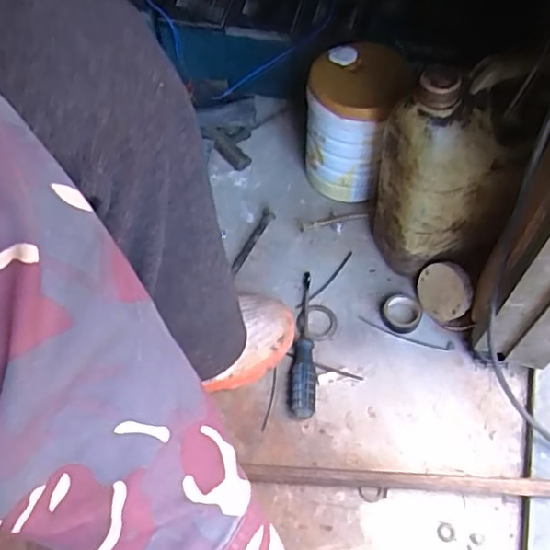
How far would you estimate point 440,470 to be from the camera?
651 mm

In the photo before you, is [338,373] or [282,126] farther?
[282,126]

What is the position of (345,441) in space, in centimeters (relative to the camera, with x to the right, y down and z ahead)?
(7.8, 18.4, 67.5)

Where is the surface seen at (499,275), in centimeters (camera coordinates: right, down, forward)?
(22.2, 0.0, 60.4)

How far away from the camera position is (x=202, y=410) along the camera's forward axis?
331 mm

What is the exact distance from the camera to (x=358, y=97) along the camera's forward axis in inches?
27.73

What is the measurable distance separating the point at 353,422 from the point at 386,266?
0.212 meters

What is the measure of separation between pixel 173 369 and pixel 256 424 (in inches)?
15.55

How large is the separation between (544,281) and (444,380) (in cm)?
20.4

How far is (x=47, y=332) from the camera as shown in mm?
271

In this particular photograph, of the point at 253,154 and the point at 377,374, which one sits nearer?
the point at 377,374

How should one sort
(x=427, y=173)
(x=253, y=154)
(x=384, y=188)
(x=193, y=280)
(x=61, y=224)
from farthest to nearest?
(x=253, y=154) > (x=384, y=188) > (x=427, y=173) > (x=193, y=280) > (x=61, y=224)

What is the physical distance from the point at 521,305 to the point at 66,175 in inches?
18.19

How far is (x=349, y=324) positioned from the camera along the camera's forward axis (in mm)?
754

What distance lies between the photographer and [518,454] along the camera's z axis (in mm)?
660

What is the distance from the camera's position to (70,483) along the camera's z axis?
29.5cm

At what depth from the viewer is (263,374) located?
27.70 inches

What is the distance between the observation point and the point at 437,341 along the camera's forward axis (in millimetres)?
732

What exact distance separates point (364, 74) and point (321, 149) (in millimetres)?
108

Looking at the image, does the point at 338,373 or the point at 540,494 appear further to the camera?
the point at 338,373

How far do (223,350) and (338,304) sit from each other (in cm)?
22.2

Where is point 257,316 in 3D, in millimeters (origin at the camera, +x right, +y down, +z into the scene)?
(-21, 48, 697)

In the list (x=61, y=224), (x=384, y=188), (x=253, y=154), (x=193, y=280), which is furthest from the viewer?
(x=253, y=154)
